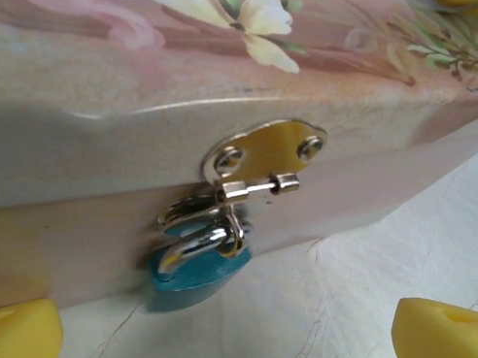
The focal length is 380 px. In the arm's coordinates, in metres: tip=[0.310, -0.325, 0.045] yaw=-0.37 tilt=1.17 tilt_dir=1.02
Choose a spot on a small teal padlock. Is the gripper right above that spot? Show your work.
Small teal padlock: pixel (201, 277)
Spot straight below the gripper: (193, 347)
Offset right in the picture: about -0.007 m (as if seen from straight overhead; perspective puts the point's pixel right of the landing spot)
Offset up in the picture: about 0.010 m
Picture right, in the arm's axes = (cos(yaw), sin(yaw)) = (cos(-0.37), sin(-0.37)) = (0.932, -0.362)
Picture up, in the arm's axes = (-sin(yaw), cos(yaw)) = (0.362, 0.932)
Move = offset right * picture right + offset up * picture up = -0.007 * (0.932, -0.362) + 0.010 * (0.362, 0.932) = (-0.003, 0.012) m
Target = tip + move = (0.310, -0.325) + (-0.003, 0.012) = (0.307, -0.313) m
Distance to move = sqrt((-0.003)^2 + 0.012^2) = 0.012 m
Lined up (within 0.02 m)? 0.012 < 0.02, so yes
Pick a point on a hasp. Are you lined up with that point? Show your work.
Hasp: pixel (263, 157)
Spot straight below the gripper: (193, 347)
Offset right in the picture: about -0.011 m (as if seen from straight overhead; perspective puts the point's pixel right of the landing spot)
Offset up in the picture: about 0.012 m
Picture right, in the arm's axes = (cos(yaw), sin(yaw)) = (cos(-0.37), sin(-0.37)) = (0.932, -0.362)
Picture up, in the arm's axes = (-sin(yaw), cos(yaw)) = (0.362, 0.932)
Move = offset right * picture right + offset up * picture up = -0.011 * (0.932, -0.362) + 0.012 * (0.362, 0.932) = (-0.006, 0.015) m
Target = tip + move = (0.310, -0.325) + (-0.006, 0.015) = (0.304, -0.310) m
Distance to move = sqrt((-0.006)^2 + 0.015^2) = 0.016 m
Lined up (within 0.02 m)? 0.016 < 0.02, so yes
